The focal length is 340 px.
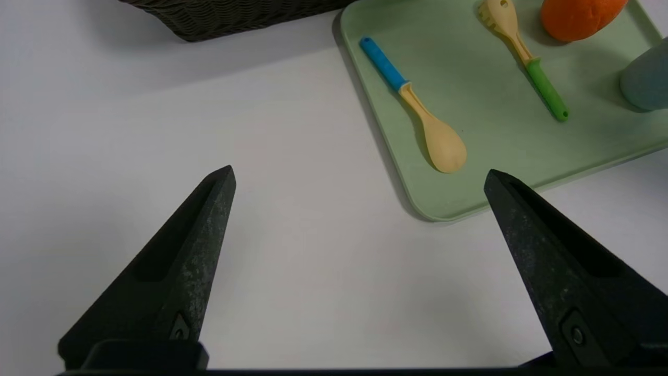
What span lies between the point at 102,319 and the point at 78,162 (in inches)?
12.95

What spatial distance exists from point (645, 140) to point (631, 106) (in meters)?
0.043

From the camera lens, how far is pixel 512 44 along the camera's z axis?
392 millimetres

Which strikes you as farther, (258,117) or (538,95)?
(538,95)

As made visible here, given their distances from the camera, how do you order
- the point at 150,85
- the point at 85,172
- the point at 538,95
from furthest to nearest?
1. the point at 538,95
2. the point at 150,85
3. the point at 85,172

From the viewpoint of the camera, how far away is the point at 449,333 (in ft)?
1.001

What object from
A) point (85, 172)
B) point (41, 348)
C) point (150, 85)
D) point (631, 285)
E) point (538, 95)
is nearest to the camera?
point (631, 285)

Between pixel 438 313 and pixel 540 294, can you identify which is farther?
pixel 438 313

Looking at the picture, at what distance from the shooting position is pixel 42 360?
0.273 meters

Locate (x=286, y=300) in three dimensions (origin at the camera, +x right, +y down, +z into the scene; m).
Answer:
(-0.042, 0.098, 0.302)

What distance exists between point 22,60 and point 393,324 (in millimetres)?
457

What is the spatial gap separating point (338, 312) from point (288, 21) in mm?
321

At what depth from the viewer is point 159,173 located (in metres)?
0.324

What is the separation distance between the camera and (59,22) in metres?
0.362

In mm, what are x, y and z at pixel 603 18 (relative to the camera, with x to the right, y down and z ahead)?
(288, -183, 355)

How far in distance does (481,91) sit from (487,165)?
0.293ft

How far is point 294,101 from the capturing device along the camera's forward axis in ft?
1.175

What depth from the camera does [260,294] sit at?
30.1cm

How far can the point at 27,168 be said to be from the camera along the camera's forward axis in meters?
0.316

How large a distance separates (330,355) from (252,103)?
0.257 m

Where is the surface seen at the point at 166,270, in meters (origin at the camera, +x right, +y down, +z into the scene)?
(-0.039, 0.019, 0.078)

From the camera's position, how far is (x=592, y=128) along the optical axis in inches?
14.83

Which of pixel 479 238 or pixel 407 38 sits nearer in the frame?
pixel 479 238
